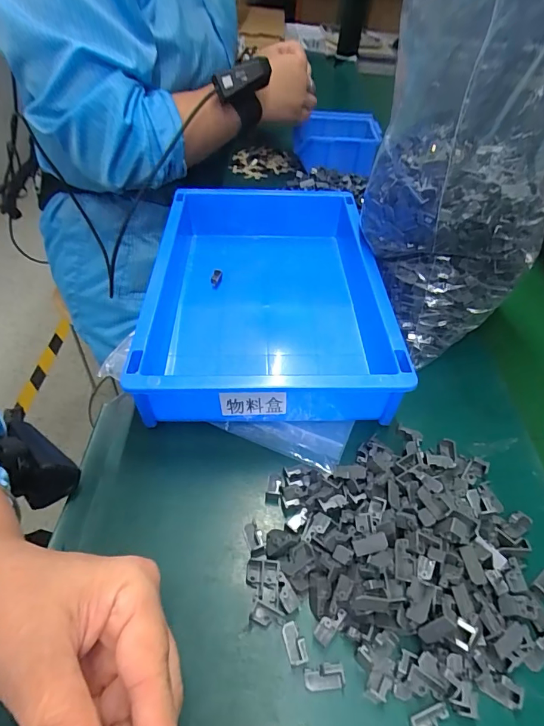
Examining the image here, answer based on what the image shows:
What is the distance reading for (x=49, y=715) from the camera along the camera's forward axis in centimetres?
13.7

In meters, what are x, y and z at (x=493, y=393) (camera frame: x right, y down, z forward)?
(0.201, 0.027, 0.379)

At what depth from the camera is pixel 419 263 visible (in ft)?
1.227

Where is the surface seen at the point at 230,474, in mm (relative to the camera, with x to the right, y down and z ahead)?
(-32, 85, 317)

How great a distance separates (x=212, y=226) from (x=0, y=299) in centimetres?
148.7

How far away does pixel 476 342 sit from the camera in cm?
41.9

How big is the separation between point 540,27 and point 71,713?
15.56 inches

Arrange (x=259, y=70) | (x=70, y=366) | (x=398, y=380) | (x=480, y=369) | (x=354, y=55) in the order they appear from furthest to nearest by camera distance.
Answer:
(x=70, y=366)
(x=354, y=55)
(x=259, y=70)
(x=480, y=369)
(x=398, y=380)

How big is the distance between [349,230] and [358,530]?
1.228ft

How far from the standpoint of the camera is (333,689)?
0.228 m

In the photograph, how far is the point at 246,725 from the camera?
217mm

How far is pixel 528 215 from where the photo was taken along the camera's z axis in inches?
13.24

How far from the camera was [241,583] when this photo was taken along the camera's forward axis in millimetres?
266

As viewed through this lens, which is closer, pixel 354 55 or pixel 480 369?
pixel 480 369

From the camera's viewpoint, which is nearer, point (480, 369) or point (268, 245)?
point (480, 369)

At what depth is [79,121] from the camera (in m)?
0.471

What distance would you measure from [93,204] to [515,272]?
600mm

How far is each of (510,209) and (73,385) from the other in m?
1.303

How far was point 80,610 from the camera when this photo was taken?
0.161 meters

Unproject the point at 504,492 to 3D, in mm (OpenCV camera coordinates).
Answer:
(174, 97, 311)

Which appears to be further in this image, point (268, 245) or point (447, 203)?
point (268, 245)

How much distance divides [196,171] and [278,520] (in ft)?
1.898

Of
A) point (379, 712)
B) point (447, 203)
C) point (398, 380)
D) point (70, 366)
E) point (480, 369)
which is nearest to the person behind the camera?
point (379, 712)
